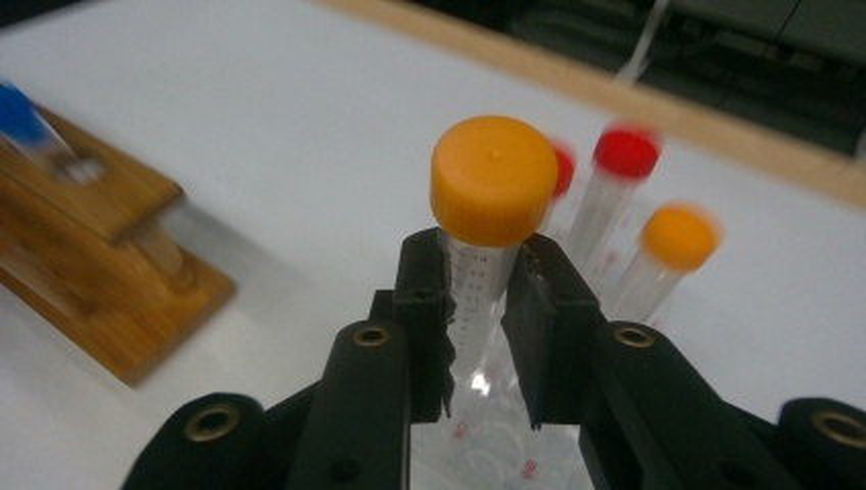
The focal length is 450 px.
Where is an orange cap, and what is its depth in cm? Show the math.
Location: (495, 158)
Edge pixels: (494, 117), (494, 246)
Apparent span = 246 - 117 = 129 px
Actual span ~ 1.8 cm
Depth = focal length * actual span / apparent span = 450 * 1.8 / 129 = 6.3 cm
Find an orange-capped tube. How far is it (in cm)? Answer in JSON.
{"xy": [681, 233], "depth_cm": 13.5}
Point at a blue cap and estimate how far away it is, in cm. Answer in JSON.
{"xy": [23, 127], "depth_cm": 16.7}
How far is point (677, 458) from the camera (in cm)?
4.8
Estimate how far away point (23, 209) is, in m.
0.265
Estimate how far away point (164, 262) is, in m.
0.212
